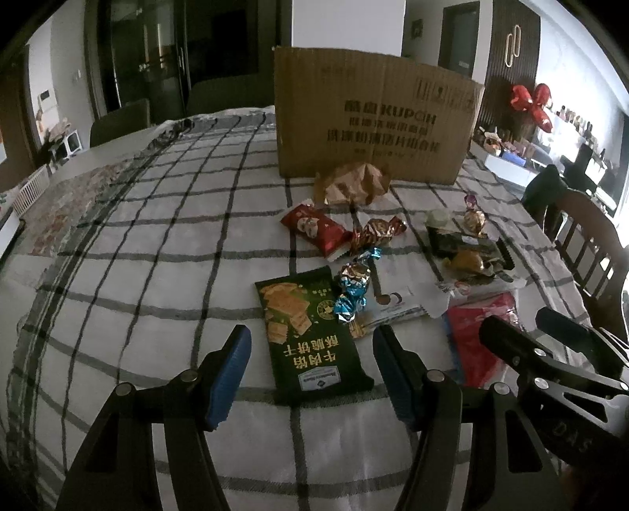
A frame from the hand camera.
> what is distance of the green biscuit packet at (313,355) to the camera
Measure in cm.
12.0 cm.
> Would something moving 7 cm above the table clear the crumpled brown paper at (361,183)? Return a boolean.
True
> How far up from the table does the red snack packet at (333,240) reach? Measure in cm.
1.7 cm.
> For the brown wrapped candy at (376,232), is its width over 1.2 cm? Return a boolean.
True
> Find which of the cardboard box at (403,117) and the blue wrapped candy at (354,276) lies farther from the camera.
The cardboard box.
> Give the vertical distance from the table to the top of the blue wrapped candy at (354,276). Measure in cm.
1.5 cm.
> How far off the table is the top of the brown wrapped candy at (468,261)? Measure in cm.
1.8 cm.
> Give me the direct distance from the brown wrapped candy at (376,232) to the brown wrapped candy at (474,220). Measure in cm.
12.1 cm.
